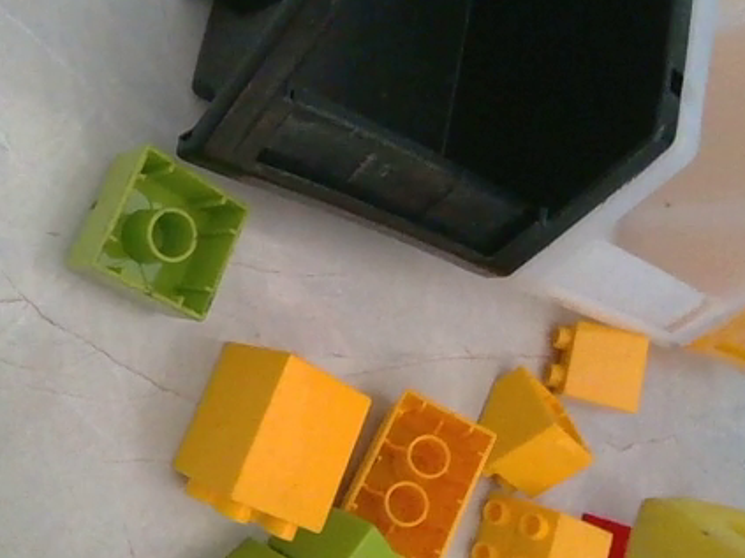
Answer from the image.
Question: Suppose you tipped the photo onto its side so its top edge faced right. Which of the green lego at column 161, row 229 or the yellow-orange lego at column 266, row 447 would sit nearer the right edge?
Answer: The green lego

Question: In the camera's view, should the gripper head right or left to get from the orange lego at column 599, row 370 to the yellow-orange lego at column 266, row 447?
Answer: Left

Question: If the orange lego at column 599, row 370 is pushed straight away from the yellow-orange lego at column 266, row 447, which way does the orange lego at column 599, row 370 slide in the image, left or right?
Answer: Right

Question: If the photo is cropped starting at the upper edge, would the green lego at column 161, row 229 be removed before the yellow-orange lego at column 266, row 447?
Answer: Yes

